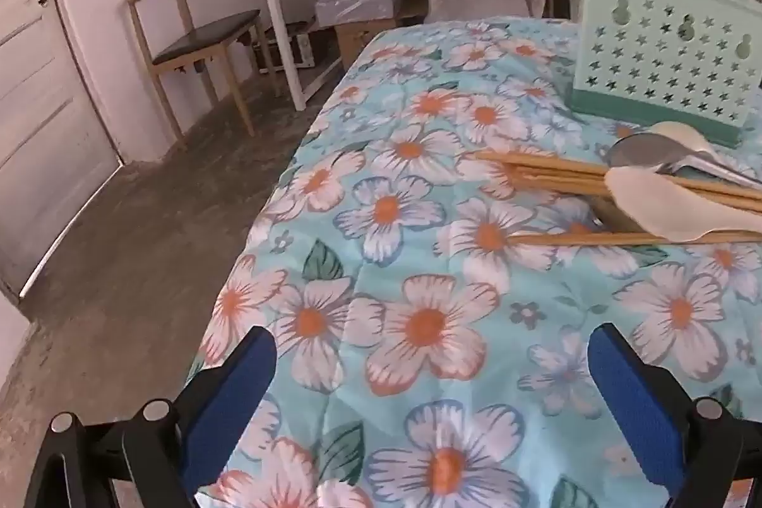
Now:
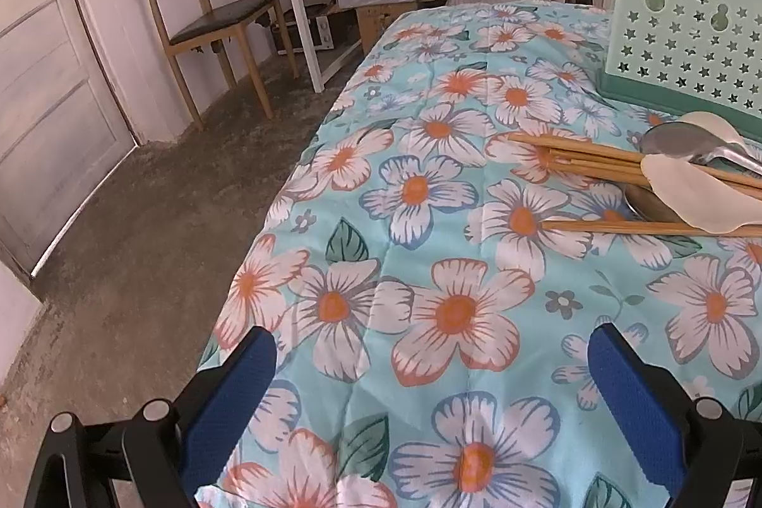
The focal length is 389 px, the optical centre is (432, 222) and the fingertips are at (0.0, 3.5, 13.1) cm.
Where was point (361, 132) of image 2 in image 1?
[335, 154]
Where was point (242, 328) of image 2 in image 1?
[228, 342]
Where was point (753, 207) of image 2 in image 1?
[721, 213]
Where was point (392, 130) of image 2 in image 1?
[365, 152]
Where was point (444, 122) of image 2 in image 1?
[415, 142]
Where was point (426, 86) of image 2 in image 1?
[399, 107]
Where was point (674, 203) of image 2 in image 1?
[638, 214]
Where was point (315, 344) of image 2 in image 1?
[294, 358]
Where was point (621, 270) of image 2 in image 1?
[586, 281]
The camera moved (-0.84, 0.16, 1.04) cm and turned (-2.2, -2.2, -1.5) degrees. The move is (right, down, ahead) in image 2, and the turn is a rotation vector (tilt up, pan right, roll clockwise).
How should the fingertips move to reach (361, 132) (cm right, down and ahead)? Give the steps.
In image 1: (335, 154)
Lens distortion: small
Without the rotation = (335, 154) rotated by (2.2, 2.2, 1.5) degrees = (352, 137)
Parallax in x = 352 - 361 = -9 px, too small to triangulate
Depth ≈ 26.6 cm
Right of the camera ≈ -5.0 cm
Down from the camera ≈ -6.4 cm
Offset = (right, down, depth) - fingertips = (-5.0, -6.4, 26.6) - (0.0, 3.5, 13.1) = (-5.0, -9.9, 13.5) cm
Between the fingers? no
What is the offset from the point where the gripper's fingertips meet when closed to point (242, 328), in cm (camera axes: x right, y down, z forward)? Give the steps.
In image 1: (228, 342)
Lens distortion: too large to triangulate
Depth ≈ 18.0 cm
Right of the camera ≈ -9.9 cm
Down from the camera ≈ 5.5 cm
Offset = (right, down, depth) - fingertips = (-9.9, 5.5, 18.0) - (0.0, 3.5, 13.1) = (-9.9, 2.0, 4.9) cm
Between the fingers? no
